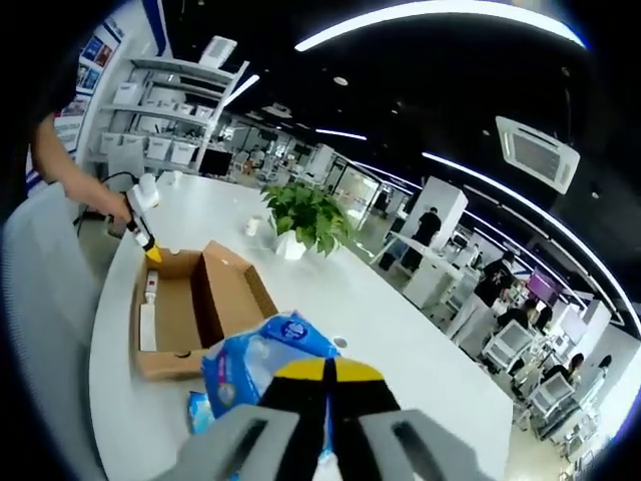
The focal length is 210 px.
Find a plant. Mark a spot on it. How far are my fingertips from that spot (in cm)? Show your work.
Where the fingertips would meet: pixel (347, 345), depth ~ 12.8 cm
Plant: pixel (303, 209), depth ~ 74.0 cm
Ahead = object depth - fingertip depth = 74.0 - 12.8 = 61.2 cm
Right of the fingertips ~ -10.3 cm
Down from the fingertips ~ -23.0 cm
Total distance = sqrt(ahead**2 + right**2 + down**2) = sqrt(61.2**2 + (-10.3)**2 + (-23.0)**2) = 66.2 cm
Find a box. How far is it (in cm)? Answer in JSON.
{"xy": [212, 298], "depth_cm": 35.5}
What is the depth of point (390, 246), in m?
3.964
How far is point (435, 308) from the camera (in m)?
3.189
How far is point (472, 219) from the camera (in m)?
5.213
